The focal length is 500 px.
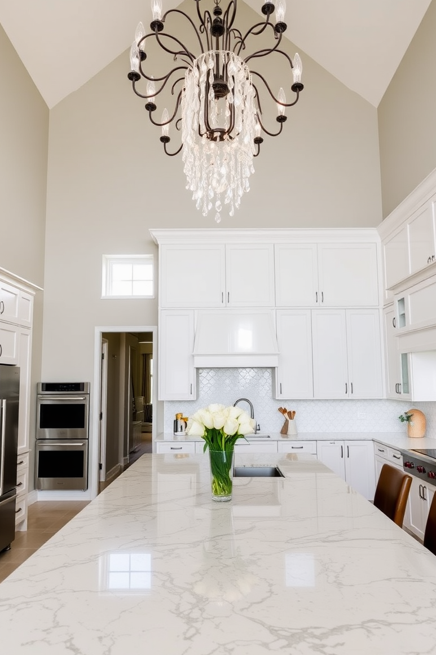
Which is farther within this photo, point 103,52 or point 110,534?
point 103,52

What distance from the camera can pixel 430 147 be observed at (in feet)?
15.8

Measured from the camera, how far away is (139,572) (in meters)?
1.37

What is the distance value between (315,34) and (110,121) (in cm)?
276

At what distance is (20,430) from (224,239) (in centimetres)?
291

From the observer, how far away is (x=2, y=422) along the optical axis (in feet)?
13.5

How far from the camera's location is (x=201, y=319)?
18.0 ft

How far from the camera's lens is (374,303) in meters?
5.58

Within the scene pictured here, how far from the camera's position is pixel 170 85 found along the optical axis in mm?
6277

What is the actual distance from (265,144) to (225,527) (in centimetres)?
553

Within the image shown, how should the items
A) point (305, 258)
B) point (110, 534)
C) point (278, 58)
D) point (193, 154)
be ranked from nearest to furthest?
1. point (110, 534)
2. point (193, 154)
3. point (305, 258)
4. point (278, 58)

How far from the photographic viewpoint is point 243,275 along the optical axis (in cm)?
557

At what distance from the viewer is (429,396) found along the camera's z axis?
185 inches

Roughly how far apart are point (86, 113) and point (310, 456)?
17.9 ft

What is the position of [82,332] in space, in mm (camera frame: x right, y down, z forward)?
(-1708, 67, 6298)

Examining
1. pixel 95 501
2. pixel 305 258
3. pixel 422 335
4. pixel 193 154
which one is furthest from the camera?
pixel 305 258

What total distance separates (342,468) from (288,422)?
0.72m

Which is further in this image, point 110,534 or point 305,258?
point 305,258

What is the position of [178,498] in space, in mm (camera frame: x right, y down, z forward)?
(-175, 757, 2206)

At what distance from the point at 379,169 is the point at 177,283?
3029 mm

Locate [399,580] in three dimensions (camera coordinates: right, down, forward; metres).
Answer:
(0.48, 0.66, 1.31)

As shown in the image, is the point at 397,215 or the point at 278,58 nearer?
the point at 397,215

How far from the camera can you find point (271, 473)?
9.93ft
